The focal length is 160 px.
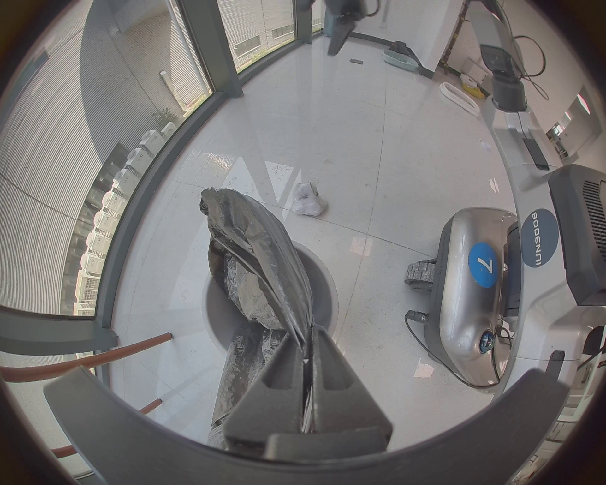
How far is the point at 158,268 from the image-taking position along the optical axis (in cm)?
52.9

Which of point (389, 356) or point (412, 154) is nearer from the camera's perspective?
point (389, 356)

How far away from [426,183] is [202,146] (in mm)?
1113

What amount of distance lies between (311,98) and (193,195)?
83.7 centimetres

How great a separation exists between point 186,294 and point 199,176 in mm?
514

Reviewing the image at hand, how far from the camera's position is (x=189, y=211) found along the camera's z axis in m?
0.597

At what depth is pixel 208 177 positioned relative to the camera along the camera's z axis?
2.108 ft

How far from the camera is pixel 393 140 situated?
67.2 cm

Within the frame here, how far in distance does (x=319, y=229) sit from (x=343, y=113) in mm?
690

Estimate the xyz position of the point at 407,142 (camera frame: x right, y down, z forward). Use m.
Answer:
(0.531, -0.513, 0.666)

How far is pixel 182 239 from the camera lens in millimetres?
563

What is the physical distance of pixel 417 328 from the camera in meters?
0.456

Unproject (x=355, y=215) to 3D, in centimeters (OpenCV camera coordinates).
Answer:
(19.3, -10.1, 58.1)

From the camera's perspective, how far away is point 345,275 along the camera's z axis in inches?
20.69

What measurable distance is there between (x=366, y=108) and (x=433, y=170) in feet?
1.670

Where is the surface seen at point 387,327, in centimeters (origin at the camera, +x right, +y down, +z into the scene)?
(28.2, 28.0, 47.5)

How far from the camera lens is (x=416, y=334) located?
0.453 m

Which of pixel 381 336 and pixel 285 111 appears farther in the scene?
pixel 285 111

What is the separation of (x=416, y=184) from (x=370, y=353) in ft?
2.287

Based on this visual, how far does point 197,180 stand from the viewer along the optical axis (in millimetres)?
641
